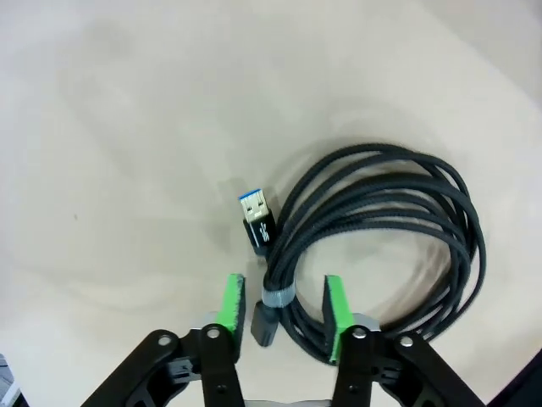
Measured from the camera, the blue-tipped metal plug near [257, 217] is 0.149 m away.
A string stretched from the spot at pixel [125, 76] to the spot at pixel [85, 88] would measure 0.027 m.
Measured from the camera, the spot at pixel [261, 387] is 0.217 m away.
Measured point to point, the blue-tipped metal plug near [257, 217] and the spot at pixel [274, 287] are 0.038 m apart.
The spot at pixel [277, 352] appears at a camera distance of 0.200 m.
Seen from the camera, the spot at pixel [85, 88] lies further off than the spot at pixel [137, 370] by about 0.052 m.
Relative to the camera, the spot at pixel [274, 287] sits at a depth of 0.156 m.
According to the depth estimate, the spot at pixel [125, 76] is 0.133 m from the camera.
